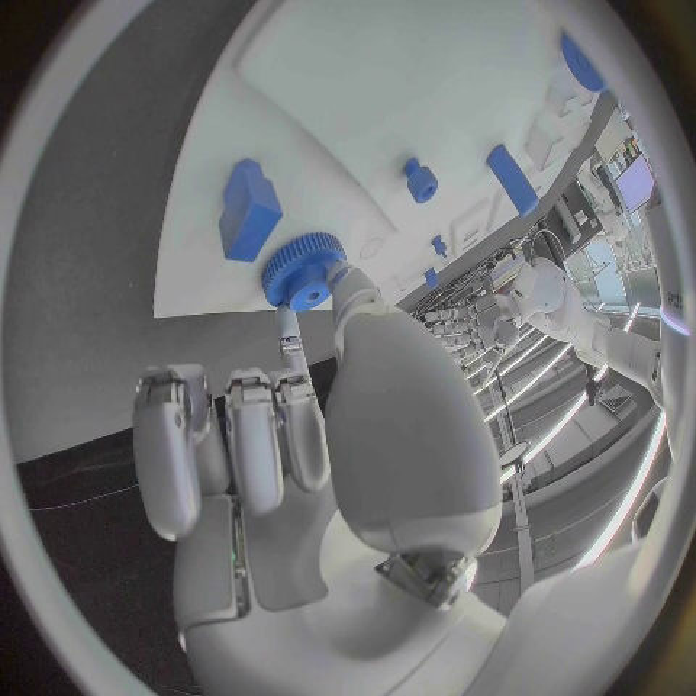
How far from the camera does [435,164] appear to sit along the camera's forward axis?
0.262 ft

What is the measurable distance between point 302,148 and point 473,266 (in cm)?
62.7

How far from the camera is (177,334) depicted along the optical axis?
0.12m

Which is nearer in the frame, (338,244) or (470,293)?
(338,244)

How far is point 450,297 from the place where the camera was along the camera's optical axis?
24.68 inches

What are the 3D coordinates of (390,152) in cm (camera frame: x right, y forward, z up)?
(2.2, 6.7, 6.8)

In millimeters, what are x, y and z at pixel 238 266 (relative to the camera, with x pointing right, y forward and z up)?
(-61, 102, 39)

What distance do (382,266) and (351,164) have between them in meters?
0.14

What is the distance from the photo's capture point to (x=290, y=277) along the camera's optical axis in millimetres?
117

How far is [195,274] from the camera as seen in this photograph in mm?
87

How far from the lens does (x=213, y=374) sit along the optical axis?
0.24 metres

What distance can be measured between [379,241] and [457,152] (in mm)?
88

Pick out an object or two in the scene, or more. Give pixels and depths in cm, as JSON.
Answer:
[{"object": "blue block", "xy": [248, 210], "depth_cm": 5.1}, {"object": "gear", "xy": [302, 270], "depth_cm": 11.5}]

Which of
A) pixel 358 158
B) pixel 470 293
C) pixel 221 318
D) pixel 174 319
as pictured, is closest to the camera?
pixel 358 158

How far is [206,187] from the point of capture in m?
0.05

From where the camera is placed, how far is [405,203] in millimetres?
104

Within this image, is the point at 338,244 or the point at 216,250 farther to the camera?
the point at 338,244

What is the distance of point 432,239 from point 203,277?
22.5 cm
